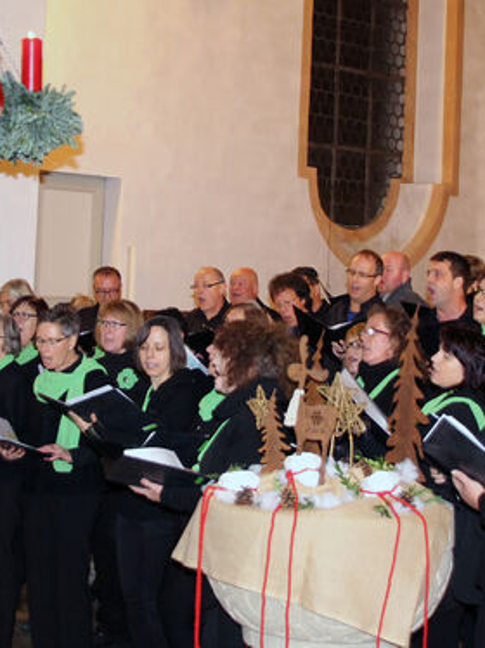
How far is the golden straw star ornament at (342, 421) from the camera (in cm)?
370.5
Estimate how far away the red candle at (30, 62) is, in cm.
388.7
